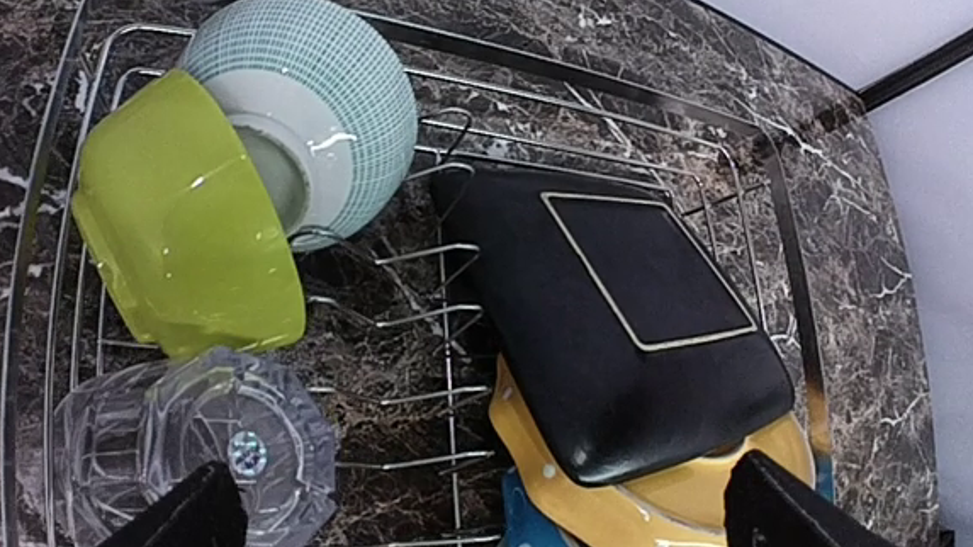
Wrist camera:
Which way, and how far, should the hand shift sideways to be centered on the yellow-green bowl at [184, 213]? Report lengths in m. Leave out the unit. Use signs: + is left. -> 0.086
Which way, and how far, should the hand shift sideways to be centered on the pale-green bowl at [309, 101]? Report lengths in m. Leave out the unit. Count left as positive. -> 0.059
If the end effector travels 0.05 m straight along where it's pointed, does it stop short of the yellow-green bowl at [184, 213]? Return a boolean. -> True
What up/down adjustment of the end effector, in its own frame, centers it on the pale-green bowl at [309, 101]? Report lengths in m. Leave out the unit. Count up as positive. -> 0.036
